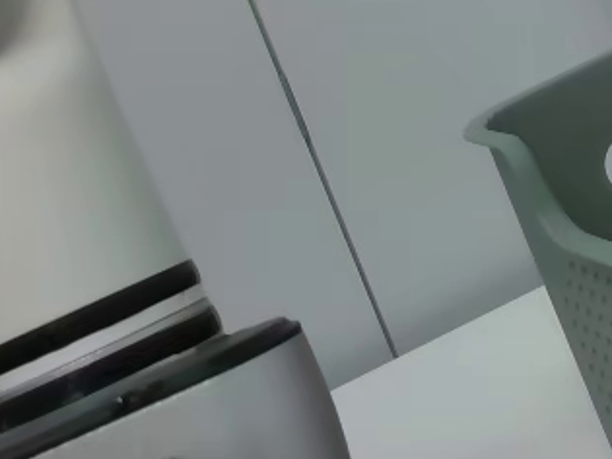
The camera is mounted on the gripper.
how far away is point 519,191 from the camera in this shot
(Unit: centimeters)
Its depth is about 44.7cm.
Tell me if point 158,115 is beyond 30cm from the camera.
Yes.
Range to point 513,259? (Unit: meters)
I'd say 0.837m.
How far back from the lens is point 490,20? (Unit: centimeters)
About 79.7cm from the camera.
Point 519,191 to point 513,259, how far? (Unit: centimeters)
Estimated: 39.7cm.
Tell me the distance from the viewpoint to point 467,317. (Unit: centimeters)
I'd estimate 84.0cm.
